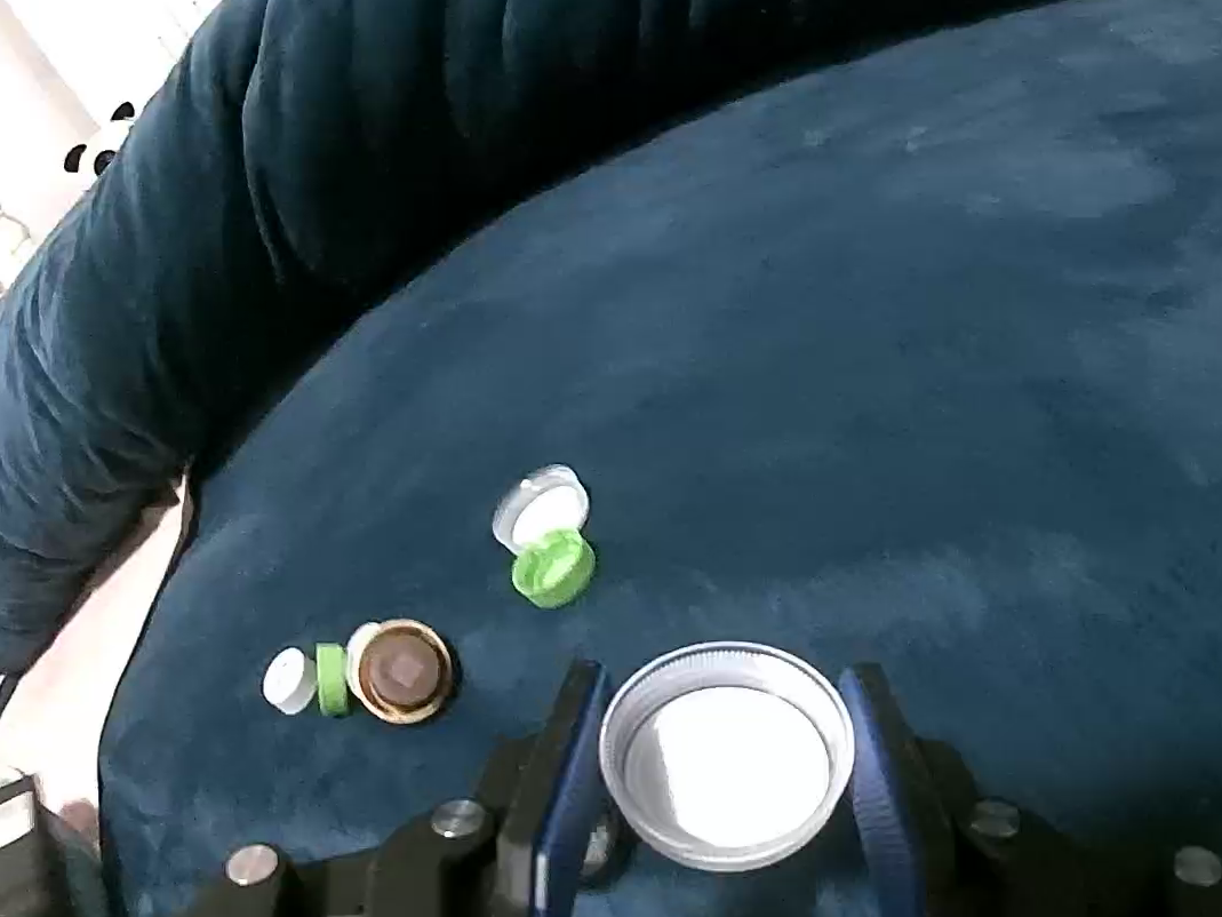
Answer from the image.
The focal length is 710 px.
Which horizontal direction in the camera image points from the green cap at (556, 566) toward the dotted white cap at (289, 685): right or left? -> Left
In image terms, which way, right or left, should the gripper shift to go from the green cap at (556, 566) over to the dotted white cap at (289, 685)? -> Left
